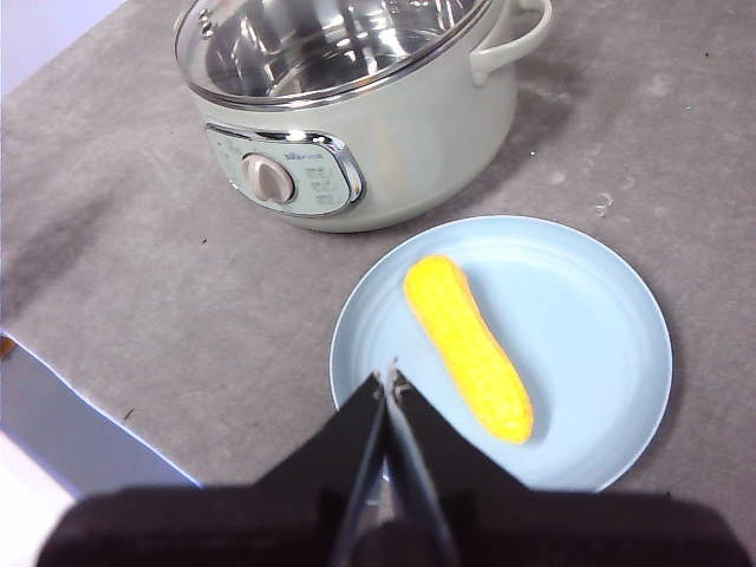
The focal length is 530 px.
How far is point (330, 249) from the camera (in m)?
0.429
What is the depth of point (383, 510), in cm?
30.1
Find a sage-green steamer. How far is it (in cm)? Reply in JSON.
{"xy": [356, 131], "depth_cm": 32.4}
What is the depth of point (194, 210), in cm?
49.4
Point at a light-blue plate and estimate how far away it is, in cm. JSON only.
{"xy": [591, 320], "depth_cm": 33.8}
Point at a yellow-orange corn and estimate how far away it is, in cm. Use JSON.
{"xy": [469, 347], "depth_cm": 32.2}
